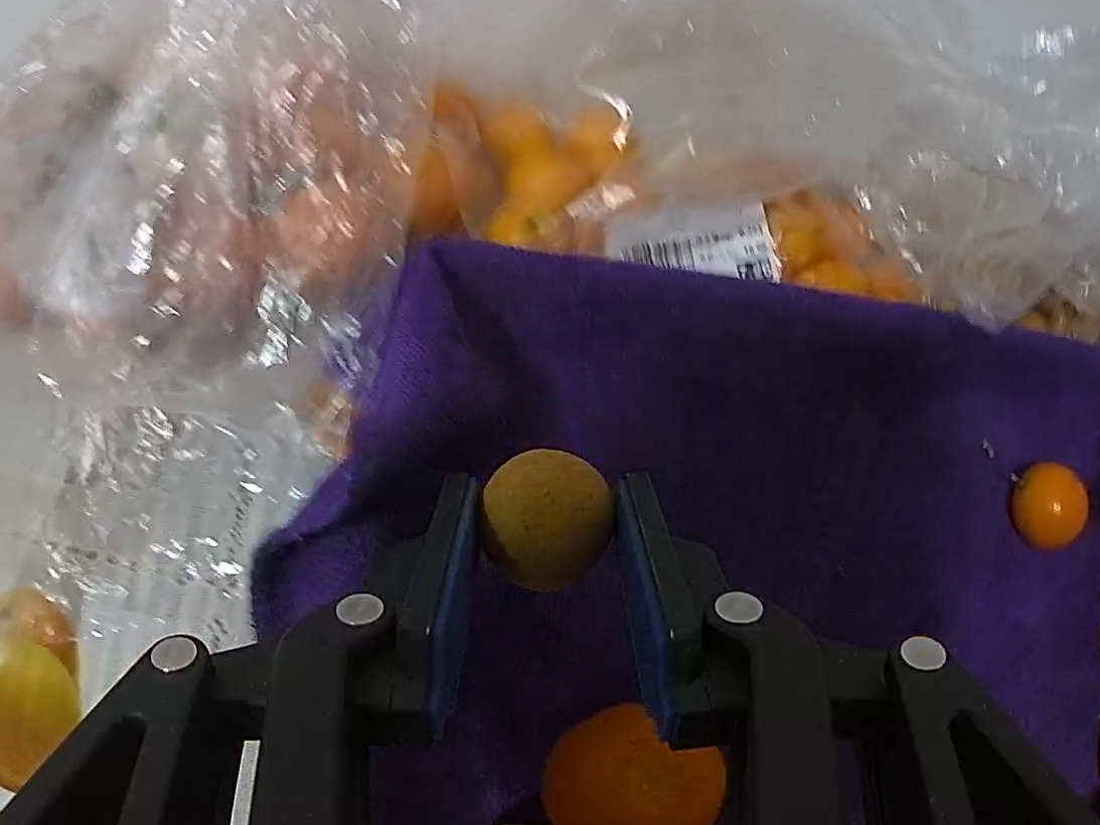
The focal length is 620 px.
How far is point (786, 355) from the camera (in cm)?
19.0
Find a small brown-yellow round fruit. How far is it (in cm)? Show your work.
Position in the image: (546, 517)
Edges: (498, 563), (594, 468)
Size in the image = sqrt((594 - 498)^2 + (563 - 468)^2) = 135 px
Actual size: about 2.5 cm
Distance = focal length * actual size / size in the image = 620 * 2.5 / 135 = 11.5 cm
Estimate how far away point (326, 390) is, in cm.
14.5
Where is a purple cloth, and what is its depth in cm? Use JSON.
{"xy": [758, 401], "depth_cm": 18.9}
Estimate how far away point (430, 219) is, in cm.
17.6
